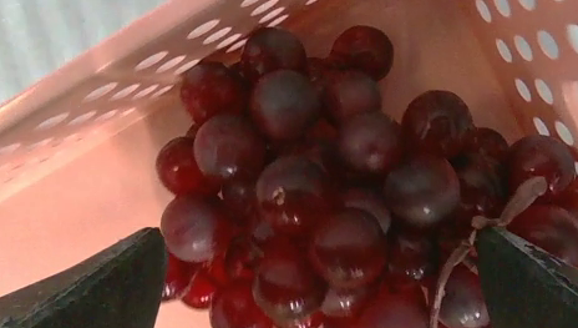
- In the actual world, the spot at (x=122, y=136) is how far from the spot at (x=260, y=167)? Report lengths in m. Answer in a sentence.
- The straight-line distance between the spot at (x=122, y=136) and the spot at (x=260, y=167) is 0.074 m.
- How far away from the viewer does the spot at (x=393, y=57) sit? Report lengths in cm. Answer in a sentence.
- From the lens, the spot at (x=393, y=57) is about 18.3 cm away.
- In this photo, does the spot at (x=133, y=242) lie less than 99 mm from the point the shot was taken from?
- no
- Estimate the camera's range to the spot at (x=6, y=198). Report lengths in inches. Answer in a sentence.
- Looking through the camera, the spot at (x=6, y=198) is about 8.3 in away.
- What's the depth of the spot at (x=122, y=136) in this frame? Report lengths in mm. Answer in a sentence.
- The range from the camera to the spot at (x=122, y=136) is 205 mm.
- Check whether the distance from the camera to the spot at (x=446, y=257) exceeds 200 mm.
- no
